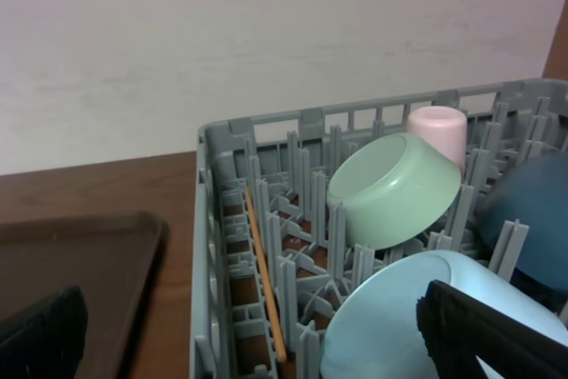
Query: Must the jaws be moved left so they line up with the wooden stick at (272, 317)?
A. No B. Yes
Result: A
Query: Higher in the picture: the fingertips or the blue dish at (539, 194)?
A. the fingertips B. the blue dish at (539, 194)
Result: B
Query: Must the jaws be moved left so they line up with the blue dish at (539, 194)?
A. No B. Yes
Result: A
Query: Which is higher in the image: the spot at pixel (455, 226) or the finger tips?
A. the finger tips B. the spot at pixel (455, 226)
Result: B
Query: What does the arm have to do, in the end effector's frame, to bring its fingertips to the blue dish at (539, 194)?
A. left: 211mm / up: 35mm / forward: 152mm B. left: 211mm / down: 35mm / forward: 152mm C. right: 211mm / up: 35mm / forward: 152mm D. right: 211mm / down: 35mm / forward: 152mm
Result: D
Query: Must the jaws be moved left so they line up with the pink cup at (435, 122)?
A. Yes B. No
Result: B
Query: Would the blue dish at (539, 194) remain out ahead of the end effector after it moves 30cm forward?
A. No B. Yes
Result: A
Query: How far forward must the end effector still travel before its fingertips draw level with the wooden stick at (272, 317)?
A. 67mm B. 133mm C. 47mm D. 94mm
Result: B
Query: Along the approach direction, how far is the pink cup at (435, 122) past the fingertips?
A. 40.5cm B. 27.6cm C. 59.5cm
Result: B
